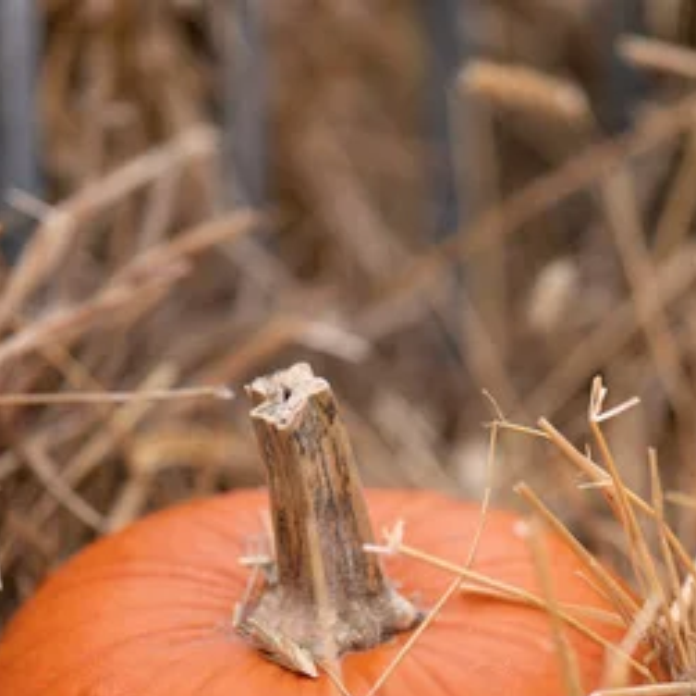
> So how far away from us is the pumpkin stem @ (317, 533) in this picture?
About 67.5 centimeters
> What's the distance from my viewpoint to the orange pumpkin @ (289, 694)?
About 66.6 centimeters
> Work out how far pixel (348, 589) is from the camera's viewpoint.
About 68.6 centimeters
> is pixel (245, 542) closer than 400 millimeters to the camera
No
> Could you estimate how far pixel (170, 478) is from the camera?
About 88.7 centimeters
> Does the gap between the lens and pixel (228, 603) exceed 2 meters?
No
